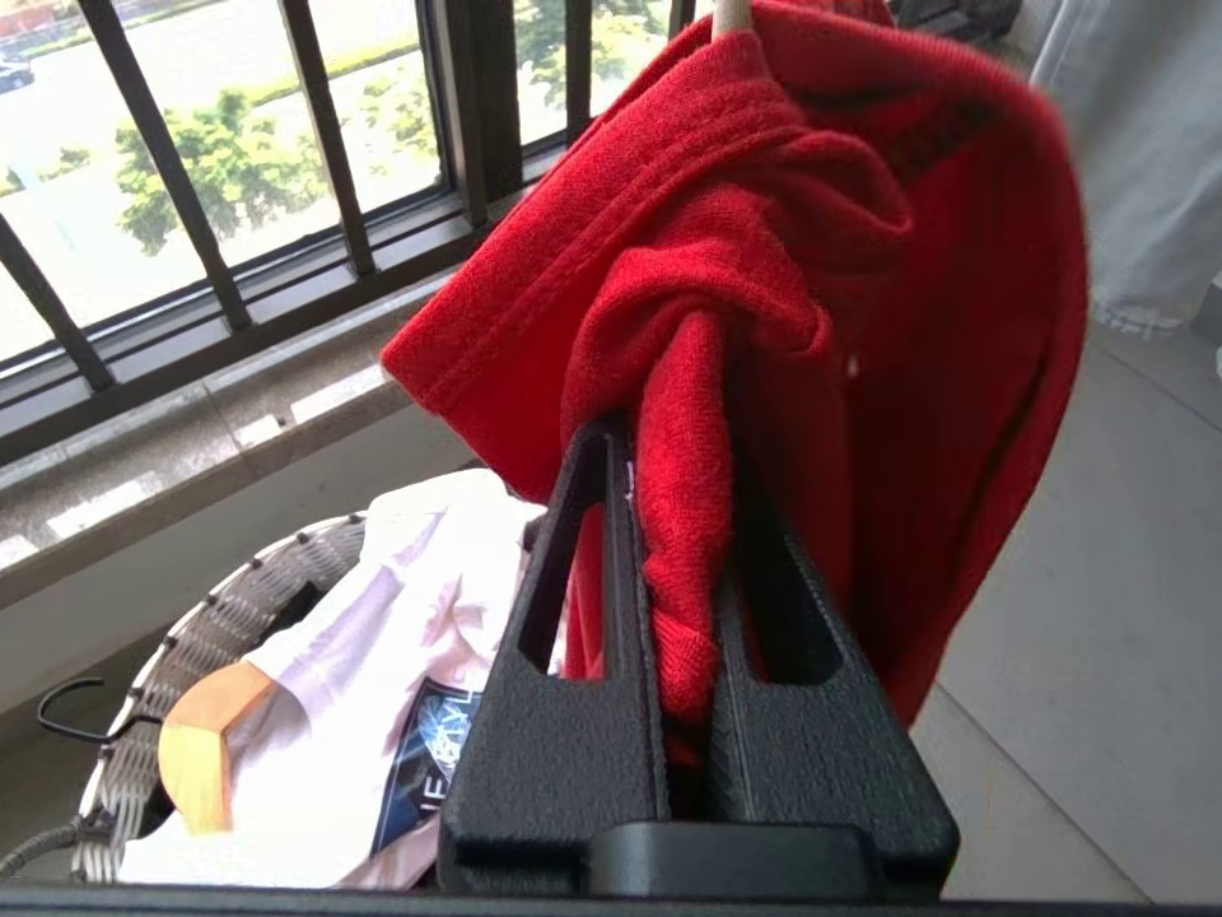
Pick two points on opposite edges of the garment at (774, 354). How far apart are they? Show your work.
Real size ≈ 10.5 cm
Edge pixels: (564, 158), (992, 557)
Apparent size = √((992 - 564)² + (557 - 158)²) = 585 px
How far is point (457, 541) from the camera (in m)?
0.626
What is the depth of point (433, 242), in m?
0.844
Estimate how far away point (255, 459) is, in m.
0.766
